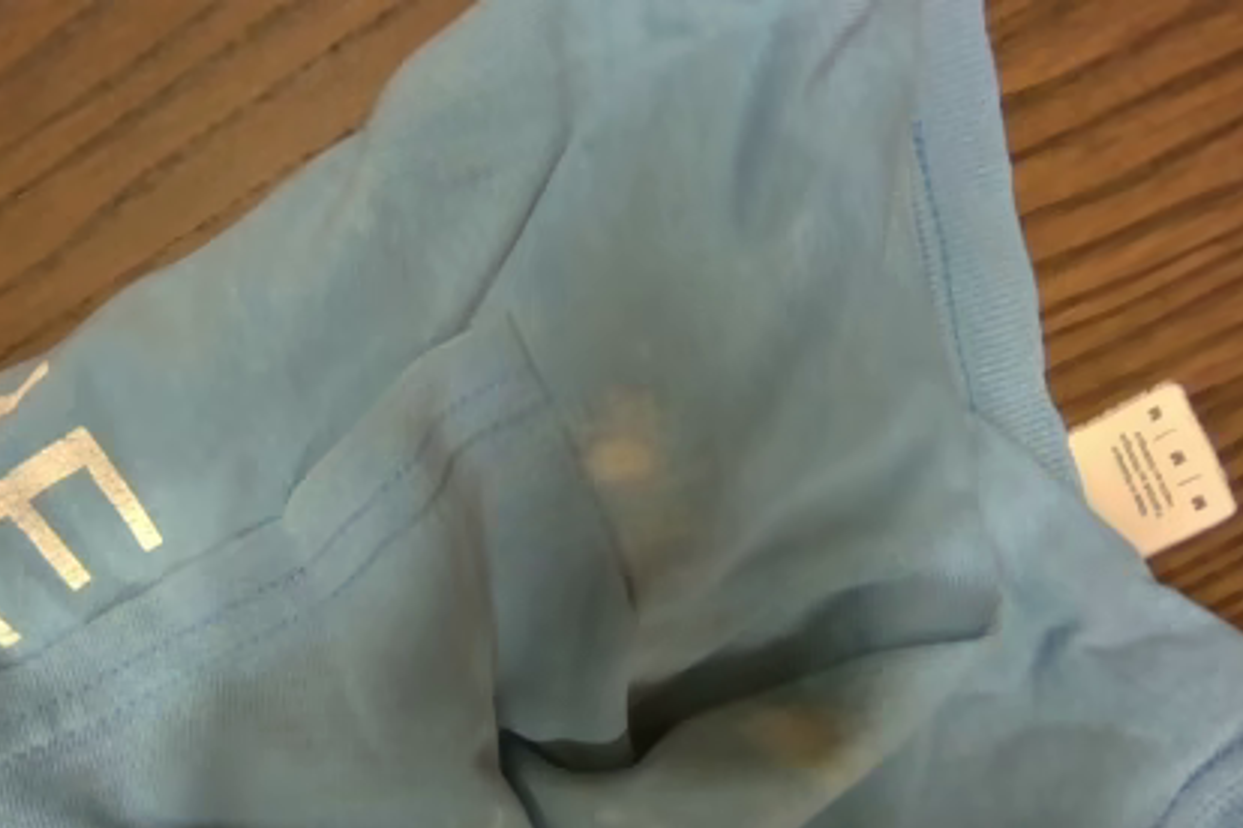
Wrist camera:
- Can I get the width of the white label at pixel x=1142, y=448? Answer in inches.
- 0.9 inches
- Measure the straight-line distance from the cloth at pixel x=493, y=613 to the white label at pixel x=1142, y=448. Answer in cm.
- 11.8 centimeters
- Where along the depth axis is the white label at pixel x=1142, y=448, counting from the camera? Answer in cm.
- 17.0 centimeters
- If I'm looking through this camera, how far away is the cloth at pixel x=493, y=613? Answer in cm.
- 15.6 centimeters
